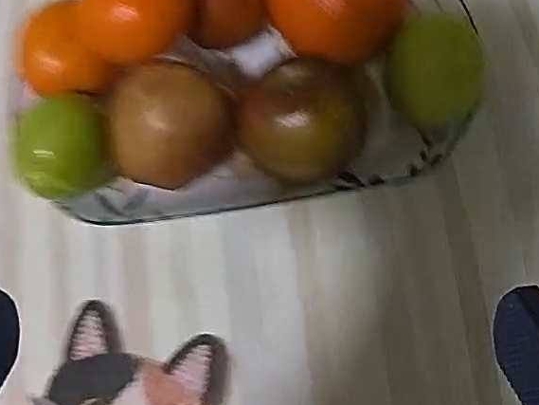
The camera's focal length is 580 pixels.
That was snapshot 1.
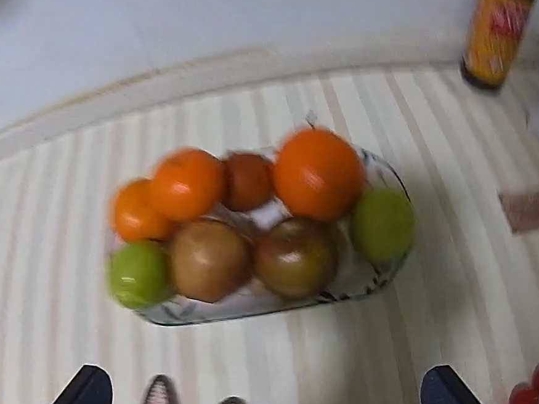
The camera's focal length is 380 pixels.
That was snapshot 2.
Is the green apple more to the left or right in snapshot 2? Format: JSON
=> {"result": "left"}
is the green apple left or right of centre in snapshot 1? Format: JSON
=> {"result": "left"}
